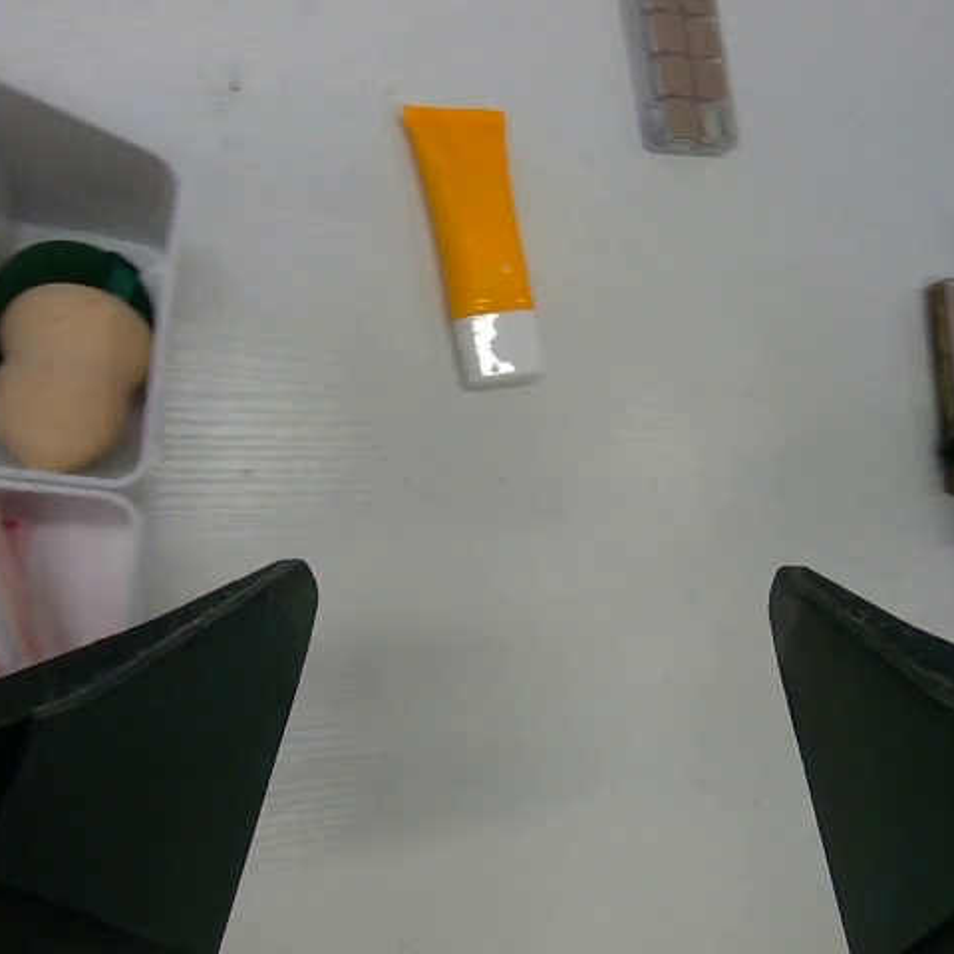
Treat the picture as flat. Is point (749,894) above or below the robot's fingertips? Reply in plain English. Point (749,894) appears below the robot's fingertips in the picture.
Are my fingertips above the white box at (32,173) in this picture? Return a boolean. False.
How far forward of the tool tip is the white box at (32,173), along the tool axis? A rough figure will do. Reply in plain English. The forward distance from the fingertips along the approach axis to the white box at (32,173) is 13 centimetres.
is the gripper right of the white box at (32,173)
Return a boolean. True
